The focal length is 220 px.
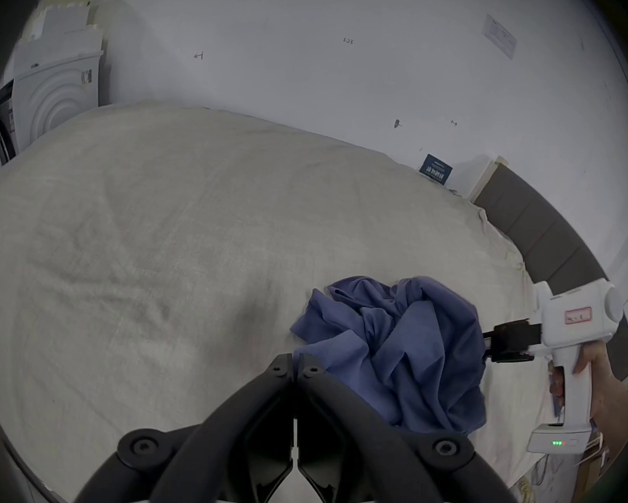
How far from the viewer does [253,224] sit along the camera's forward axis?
1.011 ft

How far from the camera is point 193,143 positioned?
1.444 feet

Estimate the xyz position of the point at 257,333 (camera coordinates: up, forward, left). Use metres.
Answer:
(-0.082, 0.204, 0.055)

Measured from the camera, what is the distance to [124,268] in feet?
0.62

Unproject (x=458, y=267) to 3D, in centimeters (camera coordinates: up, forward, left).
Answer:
(-3.3, 44.0, -33.4)

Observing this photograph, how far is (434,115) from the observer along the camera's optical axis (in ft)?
2.73

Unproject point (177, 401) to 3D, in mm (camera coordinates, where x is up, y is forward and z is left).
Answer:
(-126, 132, 112)

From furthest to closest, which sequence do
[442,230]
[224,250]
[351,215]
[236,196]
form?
1. [442,230]
2. [351,215]
3. [236,196]
4. [224,250]

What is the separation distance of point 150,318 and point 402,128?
113.7cm

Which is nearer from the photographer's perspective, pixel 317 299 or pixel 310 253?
pixel 317 299

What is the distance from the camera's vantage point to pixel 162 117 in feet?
1.80

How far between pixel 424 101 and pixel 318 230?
0.95 m

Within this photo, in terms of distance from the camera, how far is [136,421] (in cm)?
10.2

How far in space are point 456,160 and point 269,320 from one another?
1.23 m

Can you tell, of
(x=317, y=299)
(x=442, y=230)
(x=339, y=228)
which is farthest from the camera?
(x=442, y=230)

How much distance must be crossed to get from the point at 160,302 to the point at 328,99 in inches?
39.50

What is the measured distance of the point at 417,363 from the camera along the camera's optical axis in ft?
0.57

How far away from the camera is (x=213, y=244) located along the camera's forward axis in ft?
0.85

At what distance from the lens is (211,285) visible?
0.22 meters

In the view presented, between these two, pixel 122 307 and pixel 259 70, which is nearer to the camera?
pixel 122 307

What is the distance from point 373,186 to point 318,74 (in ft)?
2.08

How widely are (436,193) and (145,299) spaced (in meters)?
0.95

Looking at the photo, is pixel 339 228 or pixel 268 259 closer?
pixel 268 259
